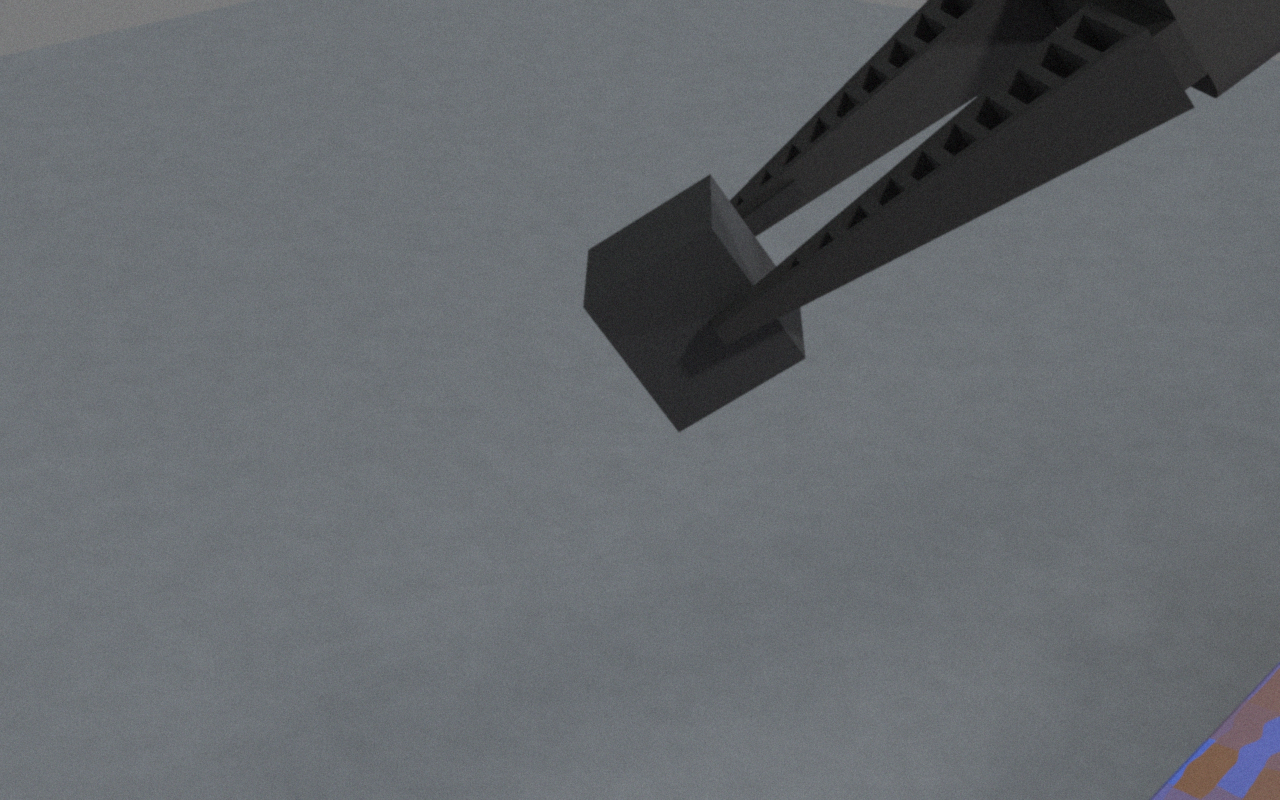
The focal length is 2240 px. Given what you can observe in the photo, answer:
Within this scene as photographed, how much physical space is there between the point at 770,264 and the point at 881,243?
4.2cm

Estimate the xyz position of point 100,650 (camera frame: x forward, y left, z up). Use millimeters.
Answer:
(2686, 647, -300)

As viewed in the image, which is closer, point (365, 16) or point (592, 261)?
point (592, 261)

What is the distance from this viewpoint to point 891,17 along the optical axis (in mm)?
6191

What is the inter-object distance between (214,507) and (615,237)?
8.832 feet

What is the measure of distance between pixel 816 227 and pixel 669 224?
12.849ft

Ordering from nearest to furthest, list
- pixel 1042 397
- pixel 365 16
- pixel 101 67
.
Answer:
pixel 1042 397 < pixel 101 67 < pixel 365 16

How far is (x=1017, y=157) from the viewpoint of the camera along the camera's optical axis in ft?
1.347

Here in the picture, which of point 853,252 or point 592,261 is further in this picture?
point 592,261

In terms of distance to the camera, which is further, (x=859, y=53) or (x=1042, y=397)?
(x=859, y=53)

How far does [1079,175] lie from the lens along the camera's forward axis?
470.0 centimetres

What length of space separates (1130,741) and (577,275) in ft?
5.831

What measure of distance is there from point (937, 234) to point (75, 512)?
109.16 inches

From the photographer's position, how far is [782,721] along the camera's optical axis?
2543mm

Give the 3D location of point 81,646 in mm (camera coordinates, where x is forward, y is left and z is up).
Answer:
(2695, 672, -297)

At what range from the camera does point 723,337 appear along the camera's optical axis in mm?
429

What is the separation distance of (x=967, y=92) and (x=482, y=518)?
8.572ft

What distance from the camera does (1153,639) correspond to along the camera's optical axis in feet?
8.989

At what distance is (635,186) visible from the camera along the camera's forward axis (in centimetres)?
458.8

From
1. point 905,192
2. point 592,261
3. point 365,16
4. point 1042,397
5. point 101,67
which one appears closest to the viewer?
point 905,192

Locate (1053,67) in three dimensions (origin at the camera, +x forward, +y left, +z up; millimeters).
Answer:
(424, -78, 63)

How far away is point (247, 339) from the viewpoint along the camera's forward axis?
3710 mm

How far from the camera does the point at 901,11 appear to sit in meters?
6.269
